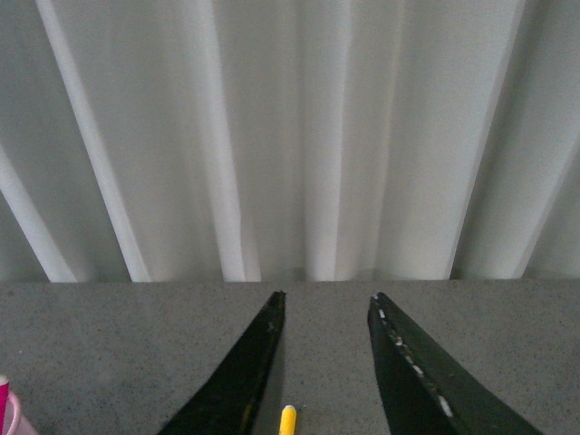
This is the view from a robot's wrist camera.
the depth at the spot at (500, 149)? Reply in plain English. The spot at (500, 149) sits about 479 mm away.
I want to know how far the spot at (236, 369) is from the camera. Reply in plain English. It's 69 mm away.
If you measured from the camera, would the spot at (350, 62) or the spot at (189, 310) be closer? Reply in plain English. The spot at (350, 62) is in front.
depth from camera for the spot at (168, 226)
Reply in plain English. The spot at (168, 226) sits about 562 mm away.
